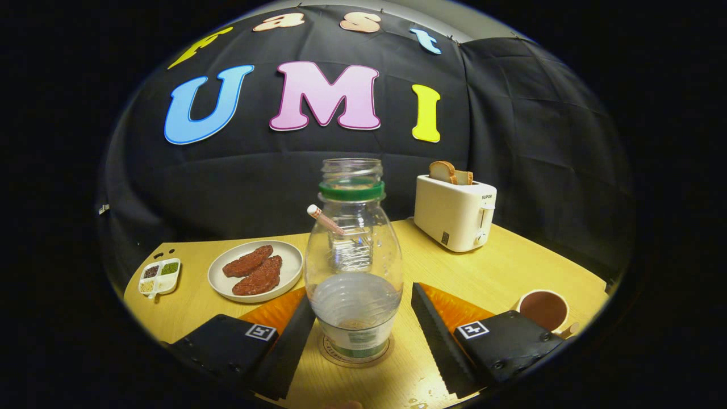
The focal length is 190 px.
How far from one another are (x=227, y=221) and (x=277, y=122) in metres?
0.351

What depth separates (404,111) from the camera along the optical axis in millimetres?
601

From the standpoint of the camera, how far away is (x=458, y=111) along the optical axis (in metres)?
0.760

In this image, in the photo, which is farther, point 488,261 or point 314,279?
point 488,261

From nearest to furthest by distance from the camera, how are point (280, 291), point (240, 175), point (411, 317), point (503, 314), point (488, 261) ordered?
point (503, 314) → point (411, 317) → point (280, 291) → point (488, 261) → point (240, 175)

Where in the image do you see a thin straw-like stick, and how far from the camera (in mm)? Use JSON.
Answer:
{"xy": [325, 218], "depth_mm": 94}

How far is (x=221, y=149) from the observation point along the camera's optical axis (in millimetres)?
361

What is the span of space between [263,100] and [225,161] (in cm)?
22.4

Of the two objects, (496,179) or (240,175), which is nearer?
(240,175)

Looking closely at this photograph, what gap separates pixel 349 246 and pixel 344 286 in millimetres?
26

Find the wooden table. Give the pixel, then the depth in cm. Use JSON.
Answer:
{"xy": [488, 272], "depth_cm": 29.2}

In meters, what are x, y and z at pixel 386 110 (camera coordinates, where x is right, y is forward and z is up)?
(0.064, 0.563, 0.410)

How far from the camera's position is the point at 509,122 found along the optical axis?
2.174 ft

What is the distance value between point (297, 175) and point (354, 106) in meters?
0.311

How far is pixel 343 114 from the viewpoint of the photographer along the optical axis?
0.496 meters

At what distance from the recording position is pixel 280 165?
1.502 feet

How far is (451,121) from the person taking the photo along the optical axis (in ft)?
2.459

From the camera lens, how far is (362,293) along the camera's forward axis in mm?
92

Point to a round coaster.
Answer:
(356, 363)

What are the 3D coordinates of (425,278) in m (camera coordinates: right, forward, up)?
(0.101, 0.298, -0.135)
